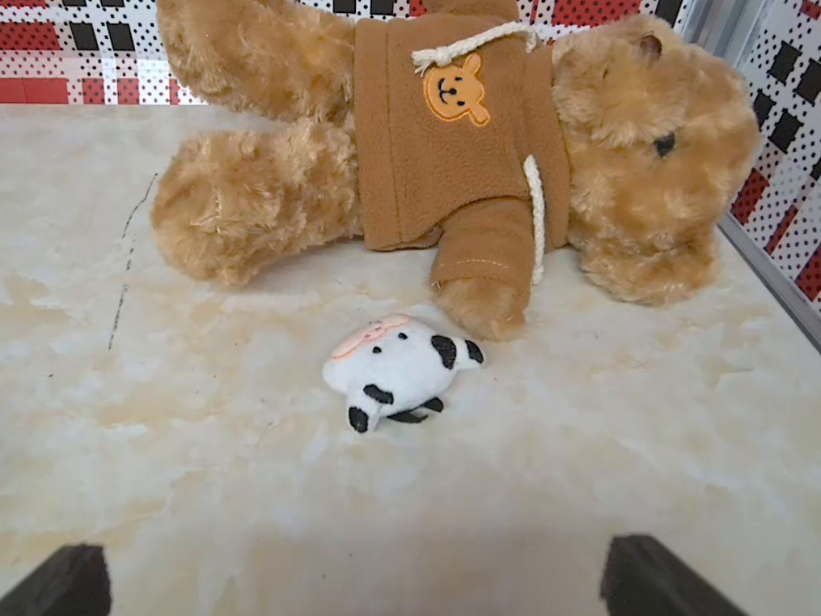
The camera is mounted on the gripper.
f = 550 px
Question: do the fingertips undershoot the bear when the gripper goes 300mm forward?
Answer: no

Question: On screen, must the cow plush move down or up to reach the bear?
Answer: up

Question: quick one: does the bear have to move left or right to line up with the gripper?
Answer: left

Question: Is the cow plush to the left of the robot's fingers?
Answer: no

